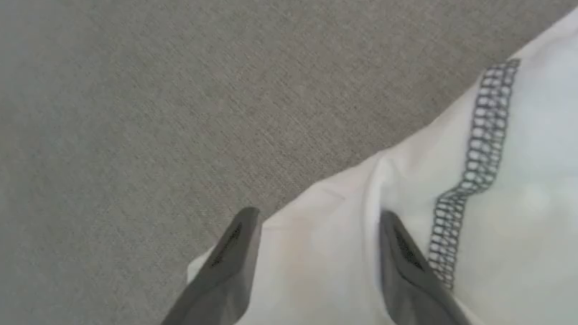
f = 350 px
**Question:** How far is it from the spot at (x=404, y=74) over to the spot at (x=139, y=97)?
A: 17.9 centimeters
B: 12.3 centimeters
**Answer:** B

**Question:** Find the depth of the spot at (x=52, y=150).
A: 19.2 centimeters
B: 12.3 centimeters
**Answer:** A

**Question:** Tell me how far into the scene the spot at (x=250, y=21) sits, measured from the camera.
A: 16.3 centimeters
B: 9.1 centimeters
C: 52.0 centimeters
D: 29.1 centimeters
**Answer:** A

